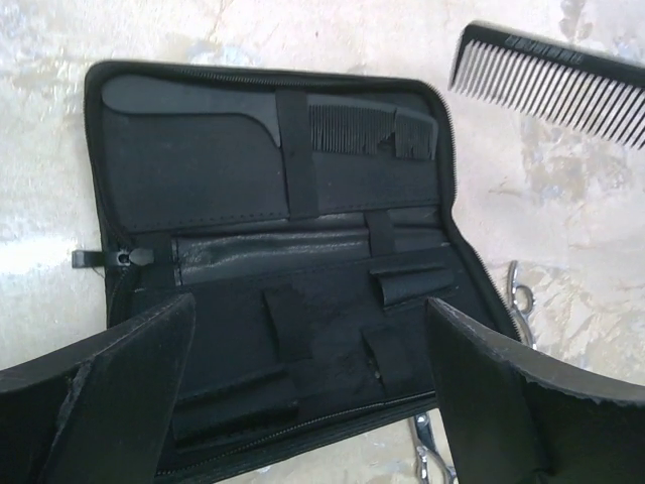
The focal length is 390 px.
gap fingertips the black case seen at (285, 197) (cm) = 10.0
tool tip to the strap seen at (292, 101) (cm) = 13.9
